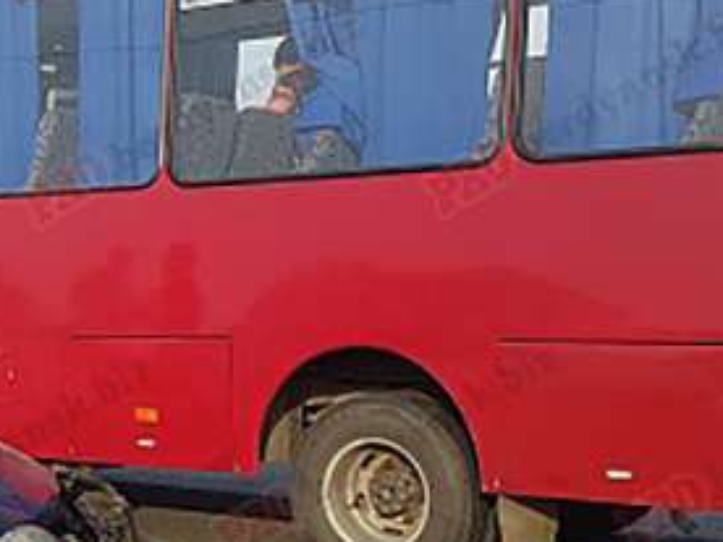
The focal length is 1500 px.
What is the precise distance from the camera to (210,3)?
7.01 meters

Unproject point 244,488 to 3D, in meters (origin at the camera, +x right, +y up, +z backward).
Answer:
(-0.74, -1.38, -9.49)

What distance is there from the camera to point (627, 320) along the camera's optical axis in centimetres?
591

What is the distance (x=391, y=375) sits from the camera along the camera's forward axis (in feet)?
21.8

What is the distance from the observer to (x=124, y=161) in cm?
721

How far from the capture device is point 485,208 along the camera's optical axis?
624 cm

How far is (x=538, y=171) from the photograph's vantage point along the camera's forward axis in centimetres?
615

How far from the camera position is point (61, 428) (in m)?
7.33

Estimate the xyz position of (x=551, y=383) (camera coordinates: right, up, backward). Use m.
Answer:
(0.73, -0.44, -6.06)

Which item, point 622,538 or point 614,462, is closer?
point 614,462

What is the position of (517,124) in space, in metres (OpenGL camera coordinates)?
(0.62, 0.59, -6.24)

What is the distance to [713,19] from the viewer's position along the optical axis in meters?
5.91

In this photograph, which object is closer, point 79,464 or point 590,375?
point 590,375

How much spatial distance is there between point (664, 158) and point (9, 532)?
10.7 ft

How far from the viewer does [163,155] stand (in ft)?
23.2

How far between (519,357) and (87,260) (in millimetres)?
2289

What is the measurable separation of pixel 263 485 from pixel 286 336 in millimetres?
3126

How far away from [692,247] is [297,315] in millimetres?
1733

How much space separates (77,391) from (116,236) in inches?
31.4

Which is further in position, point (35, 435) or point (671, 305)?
point (35, 435)

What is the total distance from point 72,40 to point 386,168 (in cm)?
193
